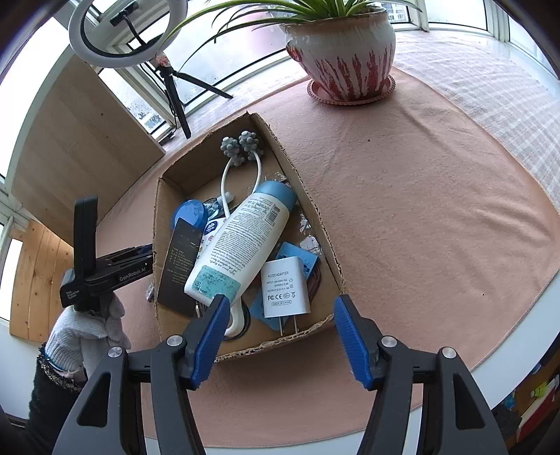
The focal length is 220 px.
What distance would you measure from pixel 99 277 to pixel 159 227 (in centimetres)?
10.1

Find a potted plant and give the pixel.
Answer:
(345, 56)

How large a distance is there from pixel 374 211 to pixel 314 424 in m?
0.215

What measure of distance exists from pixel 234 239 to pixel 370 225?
0.419 ft

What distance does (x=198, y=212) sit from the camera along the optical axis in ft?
0.791

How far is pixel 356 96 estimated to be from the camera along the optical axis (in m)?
0.253

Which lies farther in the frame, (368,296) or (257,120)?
(257,120)

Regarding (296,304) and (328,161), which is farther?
(328,161)

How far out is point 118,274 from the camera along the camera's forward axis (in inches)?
6.65

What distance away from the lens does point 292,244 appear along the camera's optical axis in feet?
0.716

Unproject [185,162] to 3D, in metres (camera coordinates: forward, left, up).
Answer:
(0.274, 0.137, 0.116)

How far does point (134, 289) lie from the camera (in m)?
0.307

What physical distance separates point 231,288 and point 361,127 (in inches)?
10.05

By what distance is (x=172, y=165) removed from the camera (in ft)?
0.884

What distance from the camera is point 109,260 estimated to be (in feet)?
0.636

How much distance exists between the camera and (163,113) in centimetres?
44.8

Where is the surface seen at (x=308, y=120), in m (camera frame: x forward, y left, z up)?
(0.288, -0.042, 0.185)

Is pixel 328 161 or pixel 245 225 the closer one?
pixel 245 225
